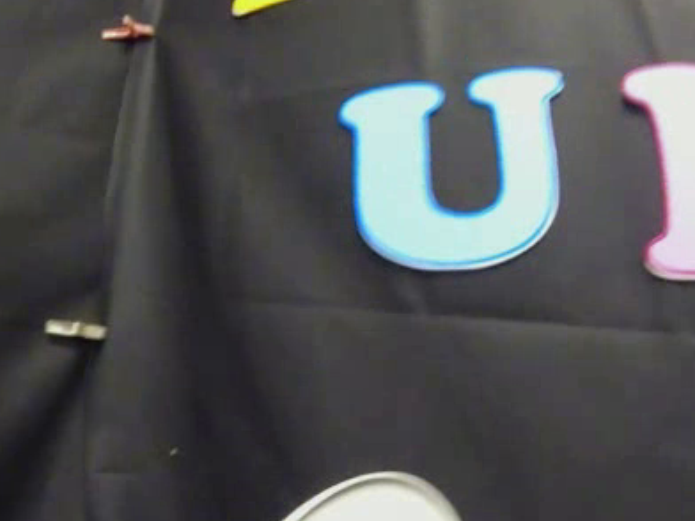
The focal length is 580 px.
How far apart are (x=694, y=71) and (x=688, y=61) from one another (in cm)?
2.3

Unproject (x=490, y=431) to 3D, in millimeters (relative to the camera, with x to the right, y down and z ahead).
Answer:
(192, 245, 708)

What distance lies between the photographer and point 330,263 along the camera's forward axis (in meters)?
0.902

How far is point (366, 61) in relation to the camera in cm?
96.1

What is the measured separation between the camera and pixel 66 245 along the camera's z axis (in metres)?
0.999

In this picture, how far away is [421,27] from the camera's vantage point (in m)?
0.918

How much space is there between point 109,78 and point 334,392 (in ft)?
2.997

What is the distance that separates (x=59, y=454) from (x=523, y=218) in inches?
36.17

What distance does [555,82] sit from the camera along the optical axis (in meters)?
0.777

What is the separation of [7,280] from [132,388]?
1.059 ft

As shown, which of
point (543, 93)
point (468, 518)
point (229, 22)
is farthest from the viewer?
point (229, 22)

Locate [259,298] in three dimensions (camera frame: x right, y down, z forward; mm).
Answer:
(-145, 72, 955)

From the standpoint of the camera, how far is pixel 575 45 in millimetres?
771

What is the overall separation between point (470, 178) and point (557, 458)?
0.446 meters

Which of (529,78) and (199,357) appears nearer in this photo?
(529,78)

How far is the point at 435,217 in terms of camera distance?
83.2cm

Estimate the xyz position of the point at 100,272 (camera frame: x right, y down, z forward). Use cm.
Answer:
(-47.8, 1.7, 106.1)

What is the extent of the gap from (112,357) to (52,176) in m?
0.416

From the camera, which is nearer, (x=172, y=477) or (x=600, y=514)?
(x=600, y=514)

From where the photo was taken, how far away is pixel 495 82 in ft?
2.720

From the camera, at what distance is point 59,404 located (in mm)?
937

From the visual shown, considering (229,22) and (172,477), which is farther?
(229,22)

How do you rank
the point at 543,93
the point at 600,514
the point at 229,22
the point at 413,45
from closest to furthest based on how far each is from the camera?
the point at 600,514 < the point at 543,93 < the point at 413,45 < the point at 229,22
